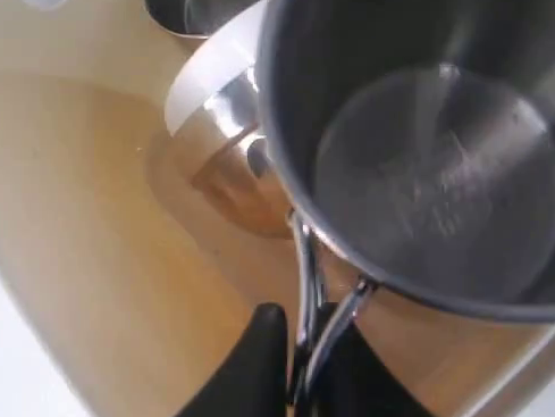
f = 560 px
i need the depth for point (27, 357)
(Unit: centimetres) 31.9
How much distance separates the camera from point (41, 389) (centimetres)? 30.9
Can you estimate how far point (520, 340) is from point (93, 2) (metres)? 0.251
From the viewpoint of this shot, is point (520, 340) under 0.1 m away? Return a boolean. false
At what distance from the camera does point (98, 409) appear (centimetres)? 28.9
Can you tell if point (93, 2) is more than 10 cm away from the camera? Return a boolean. true
